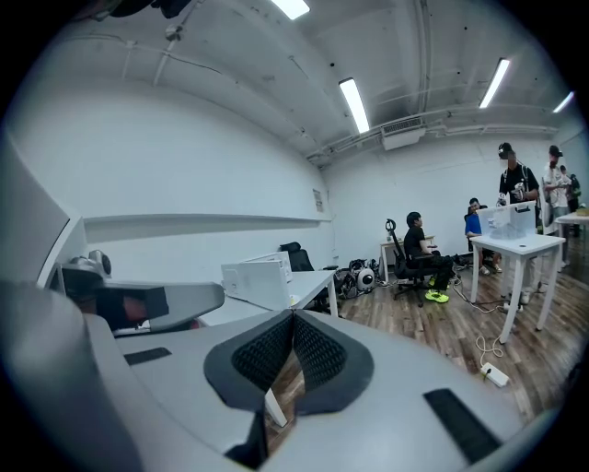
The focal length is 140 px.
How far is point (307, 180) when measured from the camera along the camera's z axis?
295.9 cm

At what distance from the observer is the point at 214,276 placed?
4.108 feet

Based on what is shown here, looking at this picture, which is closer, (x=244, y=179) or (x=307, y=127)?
(x=244, y=179)

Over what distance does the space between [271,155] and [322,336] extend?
2.500m

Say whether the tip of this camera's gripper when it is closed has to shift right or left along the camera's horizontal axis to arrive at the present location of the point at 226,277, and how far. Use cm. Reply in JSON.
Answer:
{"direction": "left", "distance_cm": 48.2}

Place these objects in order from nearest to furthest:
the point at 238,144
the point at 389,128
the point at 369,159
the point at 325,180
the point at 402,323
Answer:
the point at 402,323, the point at 238,144, the point at 389,128, the point at 369,159, the point at 325,180

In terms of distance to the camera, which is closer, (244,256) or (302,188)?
(244,256)

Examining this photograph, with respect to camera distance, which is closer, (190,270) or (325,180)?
(190,270)

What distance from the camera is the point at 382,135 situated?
7.505 feet

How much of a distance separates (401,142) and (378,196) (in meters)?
1.419

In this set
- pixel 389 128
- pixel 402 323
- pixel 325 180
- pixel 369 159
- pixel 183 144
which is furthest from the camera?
pixel 325 180

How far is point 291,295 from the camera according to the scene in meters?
0.798

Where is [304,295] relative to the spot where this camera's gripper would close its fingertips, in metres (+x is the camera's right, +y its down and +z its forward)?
(0.058, 0.281, 0.682)

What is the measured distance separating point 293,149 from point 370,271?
2833 mm

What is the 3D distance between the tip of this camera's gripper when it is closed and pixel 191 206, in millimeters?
1348

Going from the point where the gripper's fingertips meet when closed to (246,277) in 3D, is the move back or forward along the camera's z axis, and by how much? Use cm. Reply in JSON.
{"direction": "forward", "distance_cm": 64.3}

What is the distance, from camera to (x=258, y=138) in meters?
1.853

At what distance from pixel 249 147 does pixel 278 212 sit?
101.3cm

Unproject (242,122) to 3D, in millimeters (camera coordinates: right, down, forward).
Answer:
(-776, -1711, 1619)

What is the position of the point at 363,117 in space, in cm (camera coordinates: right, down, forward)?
(111.2, -196.8, 170.1)

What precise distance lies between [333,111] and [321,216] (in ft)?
7.225

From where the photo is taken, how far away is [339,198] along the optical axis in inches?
142.63

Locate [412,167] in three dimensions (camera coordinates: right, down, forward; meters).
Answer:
(2.787, -1.699, 2.513)

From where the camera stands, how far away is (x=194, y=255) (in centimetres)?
112.3

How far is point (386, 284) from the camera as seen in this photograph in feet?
7.213

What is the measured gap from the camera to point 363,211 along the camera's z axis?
10.777ft

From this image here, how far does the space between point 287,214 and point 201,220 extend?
1.281m
